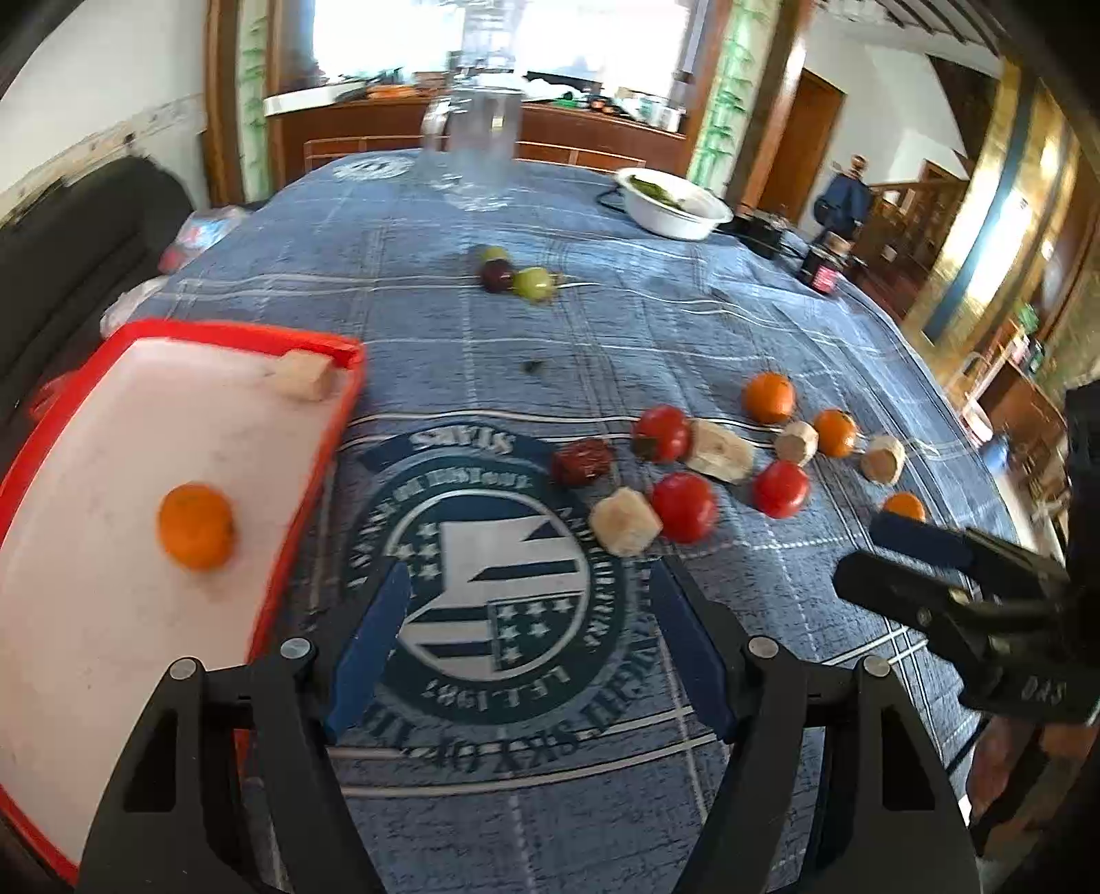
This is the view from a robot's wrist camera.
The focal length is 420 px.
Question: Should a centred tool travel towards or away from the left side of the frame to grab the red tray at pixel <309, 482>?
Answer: towards

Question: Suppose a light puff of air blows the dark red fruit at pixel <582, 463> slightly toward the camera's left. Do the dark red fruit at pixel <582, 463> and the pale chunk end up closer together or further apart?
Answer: closer together

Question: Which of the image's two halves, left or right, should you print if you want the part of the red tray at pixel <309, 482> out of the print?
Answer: right

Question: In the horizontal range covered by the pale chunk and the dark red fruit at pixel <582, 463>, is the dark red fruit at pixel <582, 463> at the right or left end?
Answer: right

